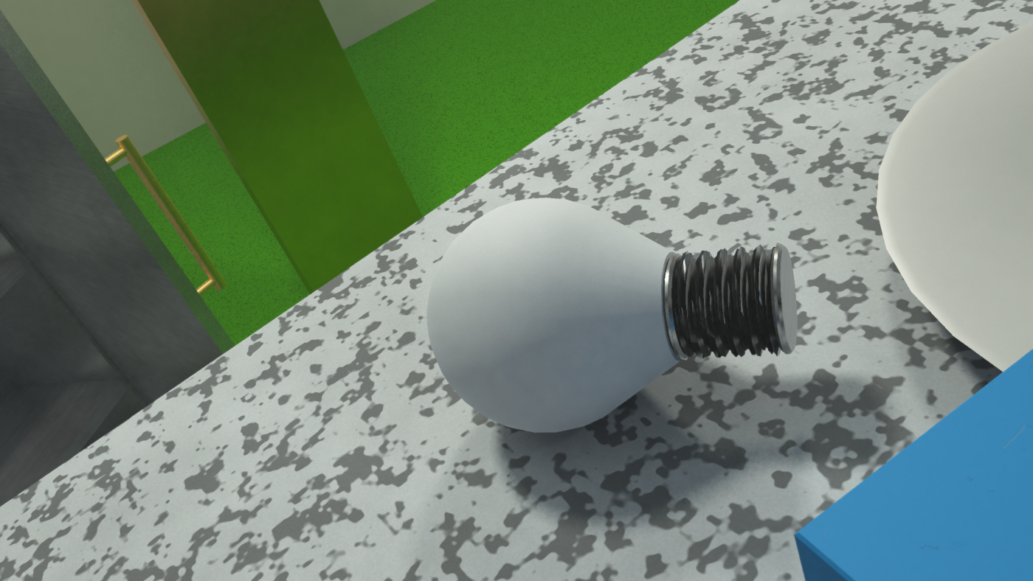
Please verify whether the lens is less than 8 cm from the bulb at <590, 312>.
No.

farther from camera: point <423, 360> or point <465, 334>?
Point <423, 360>.

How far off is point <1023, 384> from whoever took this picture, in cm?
13.3 cm.

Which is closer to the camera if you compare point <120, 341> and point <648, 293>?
Point <648, 293>.

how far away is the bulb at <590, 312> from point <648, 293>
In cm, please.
1.4 cm.

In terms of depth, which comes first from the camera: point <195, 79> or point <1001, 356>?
Point <1001, 356>.

